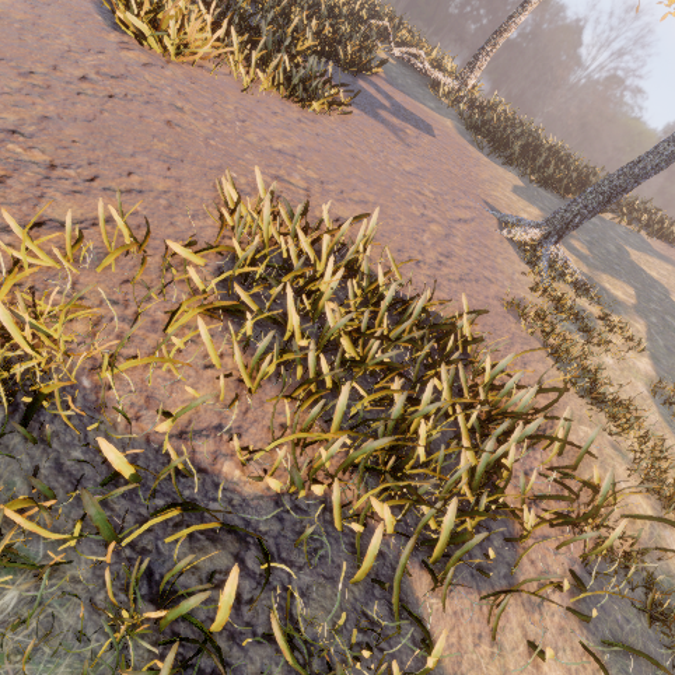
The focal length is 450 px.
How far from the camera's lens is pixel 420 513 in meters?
4.68

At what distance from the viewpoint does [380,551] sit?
4125mm

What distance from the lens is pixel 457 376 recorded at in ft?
22.9

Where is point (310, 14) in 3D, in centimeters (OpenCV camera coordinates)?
(-119, -1264, 1896)

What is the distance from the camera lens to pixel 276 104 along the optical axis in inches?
440

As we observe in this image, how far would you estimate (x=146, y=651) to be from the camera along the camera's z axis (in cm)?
264

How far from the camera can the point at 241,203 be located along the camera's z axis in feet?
20.4

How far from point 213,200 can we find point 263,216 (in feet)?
2.91

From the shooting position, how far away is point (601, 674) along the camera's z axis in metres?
4.47

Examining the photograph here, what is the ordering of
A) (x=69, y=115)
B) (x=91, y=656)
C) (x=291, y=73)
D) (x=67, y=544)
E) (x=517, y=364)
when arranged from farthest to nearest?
1. (x=291, y=73)
2. (x=517, y=364)
3. (x=69, y=115)
4. (x=67, y=544)
5. (x=91, y=656)

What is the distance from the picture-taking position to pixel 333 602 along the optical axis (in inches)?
139

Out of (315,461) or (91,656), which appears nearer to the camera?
(91,656)

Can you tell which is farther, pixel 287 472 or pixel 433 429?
pixel 433 429

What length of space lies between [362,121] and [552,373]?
9669 mm

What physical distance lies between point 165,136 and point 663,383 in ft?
38.6

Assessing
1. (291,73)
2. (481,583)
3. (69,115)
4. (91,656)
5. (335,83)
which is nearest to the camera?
(91,656)

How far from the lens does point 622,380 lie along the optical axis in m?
10.1

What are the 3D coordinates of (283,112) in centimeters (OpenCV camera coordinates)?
(-133, -523, 1102)

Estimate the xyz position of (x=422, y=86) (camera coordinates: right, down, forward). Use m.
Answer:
(4.02, -12.21, 23.72)

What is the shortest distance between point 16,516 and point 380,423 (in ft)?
10.9

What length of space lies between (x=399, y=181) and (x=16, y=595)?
11675 millimetres

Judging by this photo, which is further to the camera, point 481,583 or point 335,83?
point 335,83

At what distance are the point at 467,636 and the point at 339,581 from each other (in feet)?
4.46
